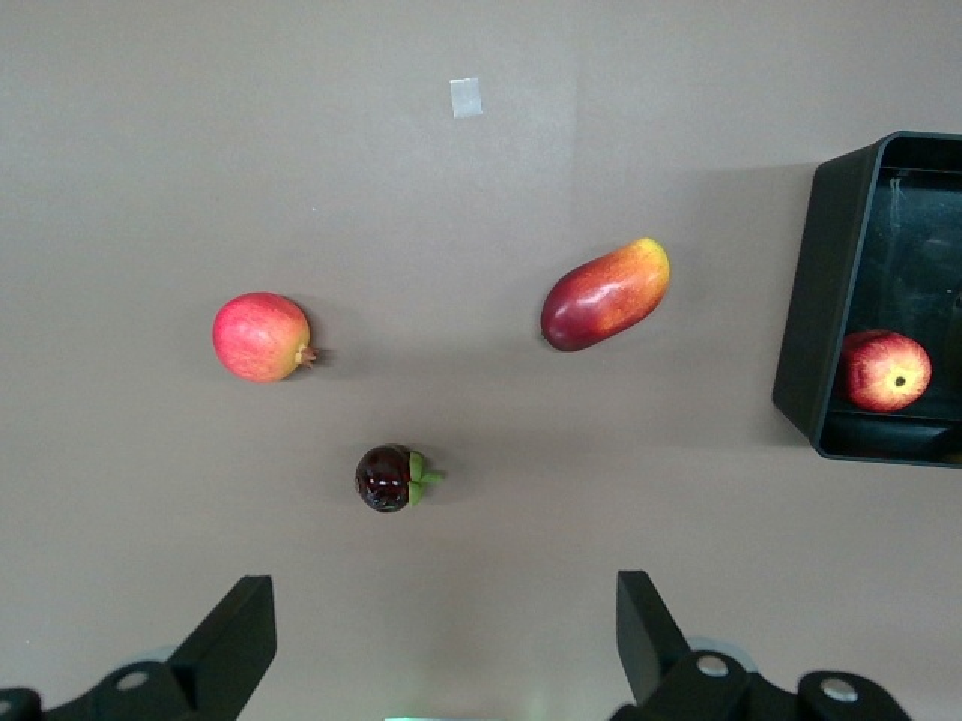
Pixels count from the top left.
Query: Scanning this photo from top to bottom, which of the dark mangosteen or the oblong red-yellow mango do you reach last?
Result: the dark mangosteen
Query: If the oblong red-yellow mango and the dark mangosteen are sorted by x with reverse=True, which ends up last, the dark mangosteen or the oblong red-yellow mango?
Result: the dark mangosteen
Query: If the column index for the dark mangosteen were accidentally copied from the oblong red-yellow mango, would it be too small or too large, with columns numbered left to right?
Result: too large
